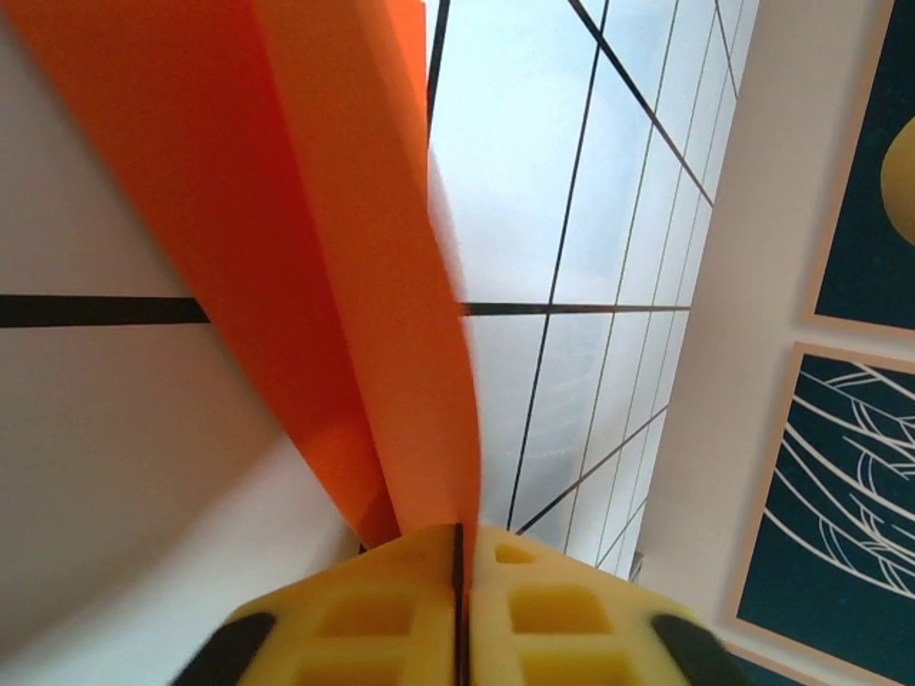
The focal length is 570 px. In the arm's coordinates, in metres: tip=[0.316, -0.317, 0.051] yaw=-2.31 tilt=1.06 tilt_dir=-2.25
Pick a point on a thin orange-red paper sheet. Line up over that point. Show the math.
Thin orange-red paper sheet: pixel (255, 125)
Where the gripper would land: (283, 477)
Gap right in the image ≈ -0.003 m
Gap up in the image ≈ 0.066 m
Image right, in the arm's axes = (cos(yaw), sin(yaw)) = (cos(-2.31), sin(-2.31)) = (-0.674, -0.739)
Image up, in the arm's axes = (-sin(yaw), cos(yaw)) = (0.739, -0.674)
Move = gap right × image right + gap up × image up = -0.003 × (-0.674, -0.739) + 0.066 × (0.739, -0.674) = (0.051, -0.042) m
Target = tip + move = (0.316, -0.317) + (0.051, -0.042) = (0.367, -0.359) m
Length of the move = √(0.051² + (-0.042)²) = 0.066 m
Lined up before the move (within 0.02 m)? 0.066 ≥ 0.02, so no
